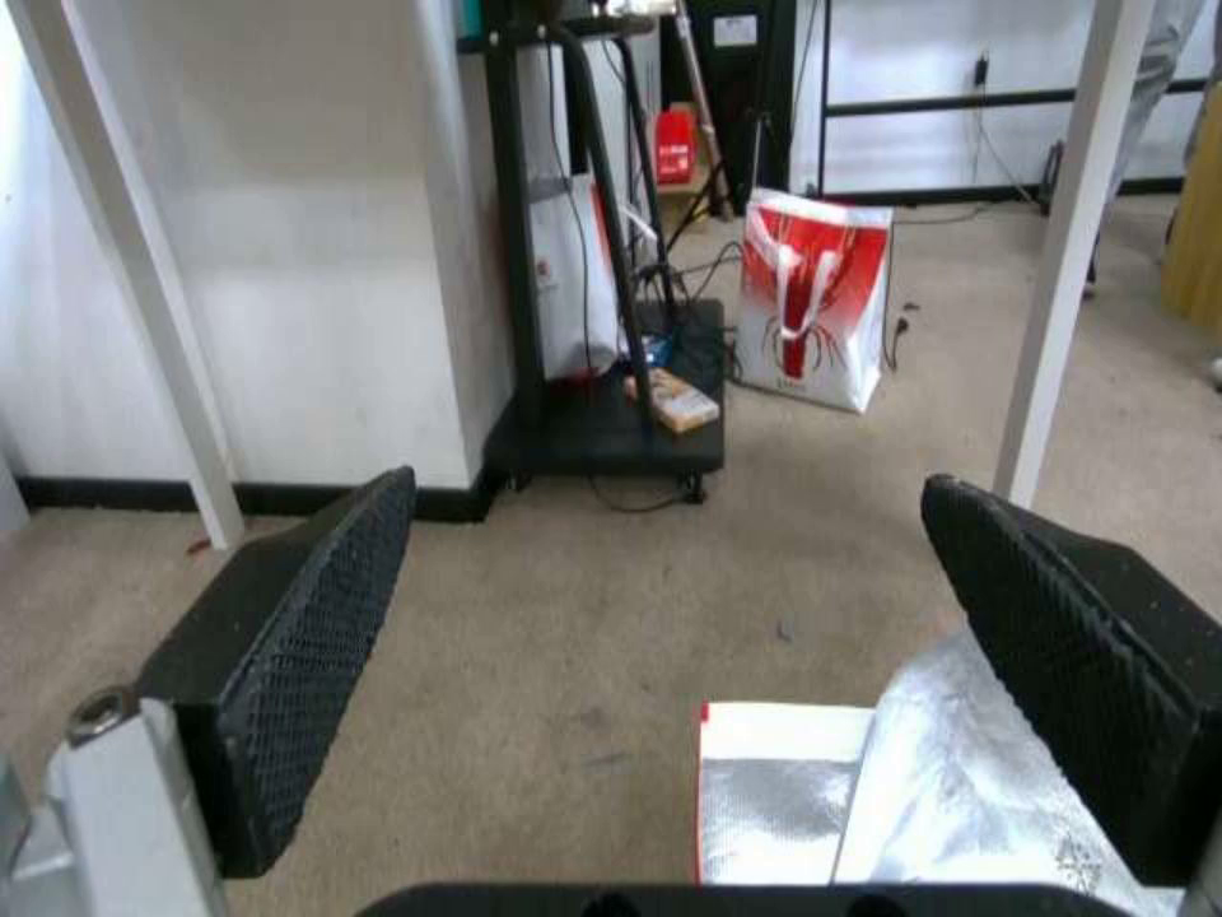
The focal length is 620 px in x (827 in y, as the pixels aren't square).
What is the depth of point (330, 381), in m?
0.995
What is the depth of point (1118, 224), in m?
2.217
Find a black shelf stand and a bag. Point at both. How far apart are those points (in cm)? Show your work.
Black shelf stand: pixel (558, 428), depth ≈ 110.8 cm
Bag: pixel (812, 313), depth ≈ 120.9 cm
Offset across the image ≈ 52.0 cm
Depth offset = 120.9 − 110.8 = 10.1 cm
Distance = √(offset across the image² + depth offset²) = √(52.0² + 10.1²) = 53.0 cm
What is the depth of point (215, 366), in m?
1.015
